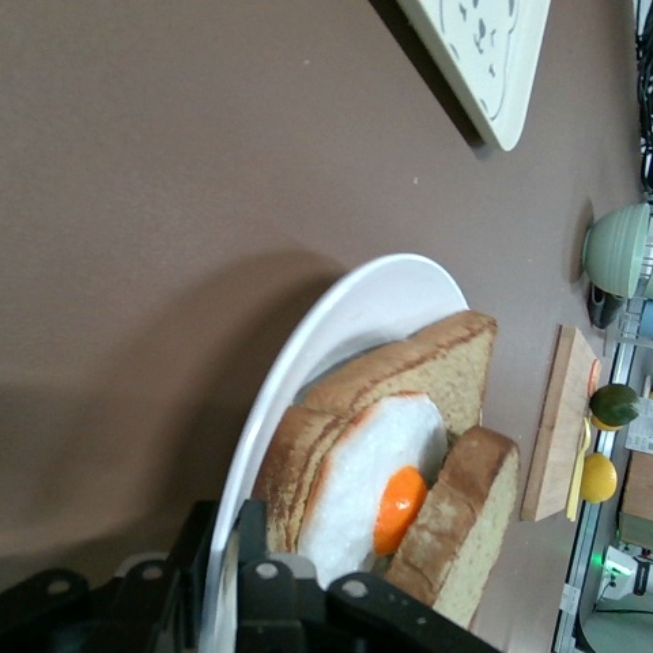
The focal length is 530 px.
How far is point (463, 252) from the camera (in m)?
0.331
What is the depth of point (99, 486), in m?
0.143
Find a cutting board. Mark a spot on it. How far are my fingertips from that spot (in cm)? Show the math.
Where the fingertips would meet: pixel (226, 532), depth ≈ 16.4 cm
Cutting board: pixel (573, 367), depth ≈ 65.4 cm
Ahead = object depth - fingertip depth = 65.4 - 16.4 = 49.0 cm
Right of the fingertips ≈ 40.3 cm
Down from the fingertips ≈ -1.8 cm
Distance = √(ahead² + right² + down²) = √(49.0² + 40.3² + (-1.8)²) = 63.5 cm
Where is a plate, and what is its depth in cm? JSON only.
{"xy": [397, 293], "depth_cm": 20.4}
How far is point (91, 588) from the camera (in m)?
0.147
